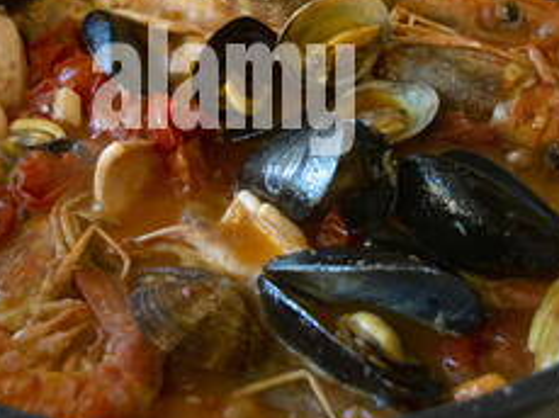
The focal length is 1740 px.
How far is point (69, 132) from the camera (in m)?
0.522
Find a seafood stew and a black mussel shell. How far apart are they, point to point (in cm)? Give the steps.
Seafood stew: pixel (253, 217), depth ≈ 48.4 cm
Black mussel shell: pixel (382, 285), depth ≈ 45.1 cm
Offset in the image plane ≈ 3.7 cm
Depth offset = 48.4 − 45.1 = 3.3 cm
Straight-line distance = √(offset in the image plane² + depth offset²) = √(3.7² + 3.3²) = 5.0 cm
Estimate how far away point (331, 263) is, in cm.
45.4
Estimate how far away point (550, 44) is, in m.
0.540
